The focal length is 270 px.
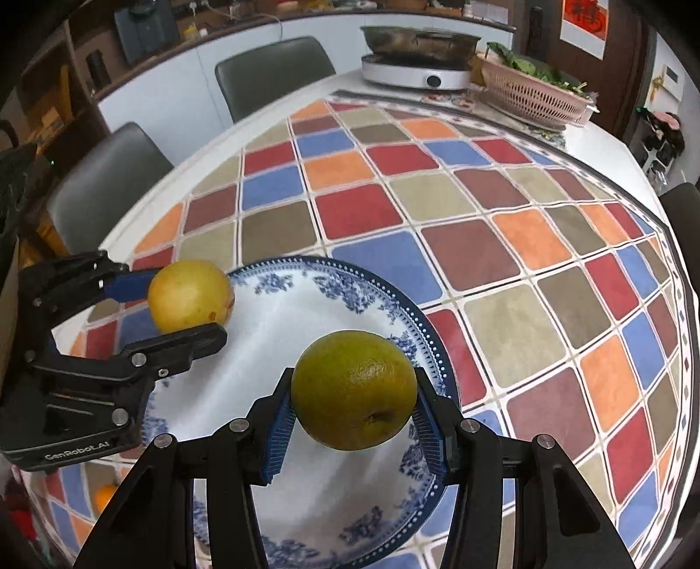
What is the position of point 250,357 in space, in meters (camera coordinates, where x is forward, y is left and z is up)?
(0.171, 0.070, -0.038)

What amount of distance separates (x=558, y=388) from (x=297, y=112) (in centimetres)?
52.5

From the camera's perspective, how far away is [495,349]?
0.164m

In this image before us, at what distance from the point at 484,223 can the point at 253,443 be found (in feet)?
0.790

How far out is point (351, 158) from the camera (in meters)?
0.284

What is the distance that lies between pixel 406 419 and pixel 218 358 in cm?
13.9

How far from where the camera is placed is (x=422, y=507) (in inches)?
4.28

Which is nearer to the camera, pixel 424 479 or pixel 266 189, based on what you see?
pixel 424 479

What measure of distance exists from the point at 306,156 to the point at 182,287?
253 millimetres

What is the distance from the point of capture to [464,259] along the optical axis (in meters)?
0.202

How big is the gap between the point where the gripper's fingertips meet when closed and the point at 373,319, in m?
0.051

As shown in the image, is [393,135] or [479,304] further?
[393,135]

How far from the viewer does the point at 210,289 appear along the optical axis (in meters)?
0.123

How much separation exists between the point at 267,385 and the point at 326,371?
9.1 cm

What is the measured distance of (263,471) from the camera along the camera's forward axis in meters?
0.062

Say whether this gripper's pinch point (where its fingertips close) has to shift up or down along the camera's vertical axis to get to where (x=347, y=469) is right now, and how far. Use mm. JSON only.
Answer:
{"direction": "down", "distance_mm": 59}

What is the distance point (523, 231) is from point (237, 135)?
1.464ft

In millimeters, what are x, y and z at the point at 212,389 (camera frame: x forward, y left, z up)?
(161, 97, -61)

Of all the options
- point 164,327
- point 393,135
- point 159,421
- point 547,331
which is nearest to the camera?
point 164,327

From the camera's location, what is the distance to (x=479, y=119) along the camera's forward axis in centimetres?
34.4

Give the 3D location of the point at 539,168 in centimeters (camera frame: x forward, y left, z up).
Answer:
(26.9, -25.2, 18.1)

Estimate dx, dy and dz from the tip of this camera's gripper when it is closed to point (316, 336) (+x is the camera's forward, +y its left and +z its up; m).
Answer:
(0.045, 0.026, 0.014)

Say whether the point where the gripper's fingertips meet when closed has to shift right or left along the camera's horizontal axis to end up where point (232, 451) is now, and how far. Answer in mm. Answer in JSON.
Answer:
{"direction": "left", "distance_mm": 36}

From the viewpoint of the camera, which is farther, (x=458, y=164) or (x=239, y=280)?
(x=458, y=164)

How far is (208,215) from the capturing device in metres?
0.259

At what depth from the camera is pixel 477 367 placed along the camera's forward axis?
159 mm

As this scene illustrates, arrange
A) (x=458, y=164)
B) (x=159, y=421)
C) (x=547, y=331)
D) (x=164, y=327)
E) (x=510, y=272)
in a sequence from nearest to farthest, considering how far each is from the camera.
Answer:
(x=164, y=327) < (x=159, y=421) < (x=547, y=331) < (x=510, y=272) < (x=458, y=164)
